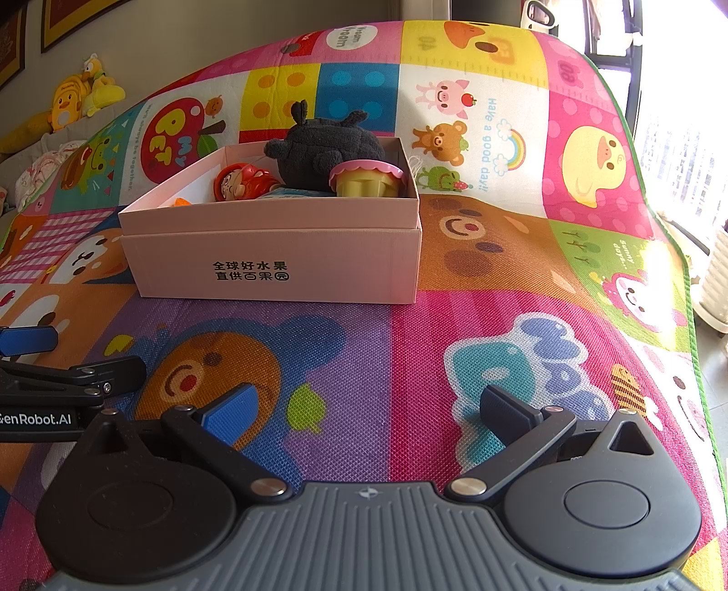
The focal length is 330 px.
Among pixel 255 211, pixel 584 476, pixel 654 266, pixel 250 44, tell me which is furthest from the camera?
pixel 250 44

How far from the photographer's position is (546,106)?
346 mm

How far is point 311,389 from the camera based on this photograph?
0.523 ft

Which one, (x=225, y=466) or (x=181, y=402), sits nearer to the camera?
(x=225, y=466)

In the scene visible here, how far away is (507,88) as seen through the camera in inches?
13.55

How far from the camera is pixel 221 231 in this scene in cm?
18.0

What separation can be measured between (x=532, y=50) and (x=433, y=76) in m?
0.165

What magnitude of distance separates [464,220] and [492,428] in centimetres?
22.8

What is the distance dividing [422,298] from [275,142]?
16.4 centimetres

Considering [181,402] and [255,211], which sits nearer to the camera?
[181,402]

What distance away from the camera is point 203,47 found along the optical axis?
889mm

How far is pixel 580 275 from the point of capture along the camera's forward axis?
1.008ft

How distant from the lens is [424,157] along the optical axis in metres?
0.387

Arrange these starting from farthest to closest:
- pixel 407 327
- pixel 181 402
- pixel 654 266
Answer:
pixel 654 266 > pixel 407 327 > pixel 181 402

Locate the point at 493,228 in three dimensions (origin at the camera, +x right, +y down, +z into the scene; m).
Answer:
(0.118, -0.074, 0.301)

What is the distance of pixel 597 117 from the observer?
0.341 meters

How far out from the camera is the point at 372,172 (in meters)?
0.215

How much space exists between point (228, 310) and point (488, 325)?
163 mm

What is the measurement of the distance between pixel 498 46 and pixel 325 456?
1.652ft

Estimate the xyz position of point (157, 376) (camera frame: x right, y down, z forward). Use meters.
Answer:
(-0.117, 0.039, 0.160)

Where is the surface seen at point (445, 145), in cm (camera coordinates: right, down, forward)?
(9.4, -19.9, 37.9)

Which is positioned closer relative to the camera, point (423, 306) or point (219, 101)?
point (423, 306)

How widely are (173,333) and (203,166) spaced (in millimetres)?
185
